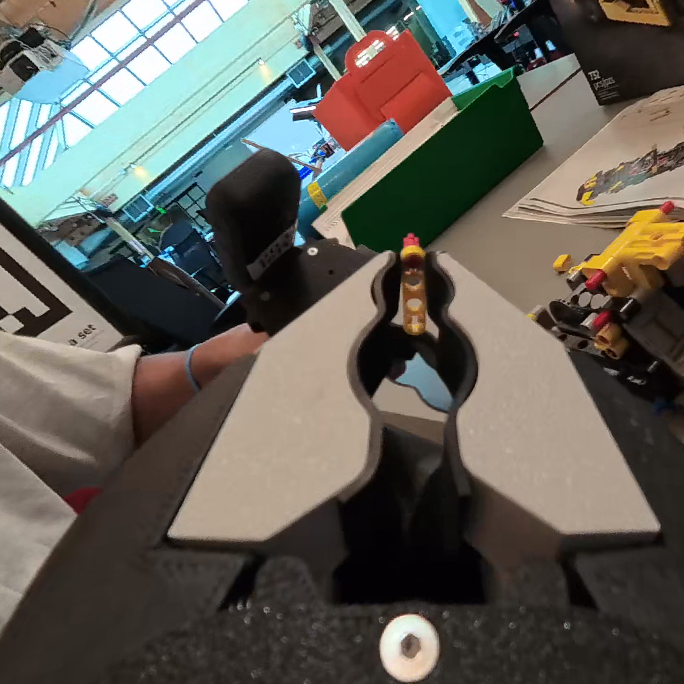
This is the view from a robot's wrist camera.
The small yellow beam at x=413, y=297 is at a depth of 13.5 cm.
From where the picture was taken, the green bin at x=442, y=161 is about 56.5 cm away.
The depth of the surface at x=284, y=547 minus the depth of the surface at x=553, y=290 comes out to -25.8 cm.
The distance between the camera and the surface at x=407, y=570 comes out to 22.1 cm.
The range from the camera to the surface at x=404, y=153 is 74.2 cm.
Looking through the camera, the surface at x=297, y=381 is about 9.2 cm away.
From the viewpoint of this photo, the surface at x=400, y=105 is 140.4 cm away.
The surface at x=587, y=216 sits 36.5 cm from the camera.
